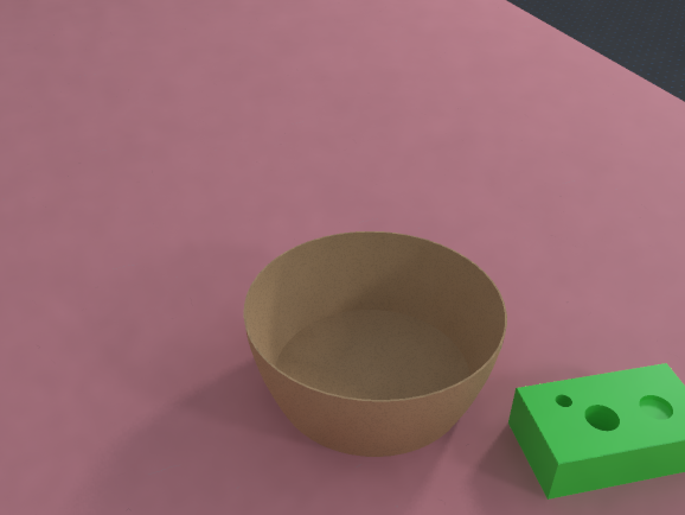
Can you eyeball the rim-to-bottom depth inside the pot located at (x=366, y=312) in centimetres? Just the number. 6.2
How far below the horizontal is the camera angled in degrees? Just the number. 36
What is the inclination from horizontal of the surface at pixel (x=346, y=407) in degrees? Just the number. 85
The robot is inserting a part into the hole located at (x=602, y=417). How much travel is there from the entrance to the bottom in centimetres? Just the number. 1.8
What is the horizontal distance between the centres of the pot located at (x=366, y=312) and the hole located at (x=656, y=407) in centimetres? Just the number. 18.1
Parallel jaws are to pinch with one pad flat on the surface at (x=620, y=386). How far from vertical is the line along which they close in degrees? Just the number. 0
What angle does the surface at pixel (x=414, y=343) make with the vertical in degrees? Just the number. 90
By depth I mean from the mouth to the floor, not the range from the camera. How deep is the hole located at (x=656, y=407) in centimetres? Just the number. 0.4
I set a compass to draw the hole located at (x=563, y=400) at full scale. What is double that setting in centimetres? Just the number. 1.0
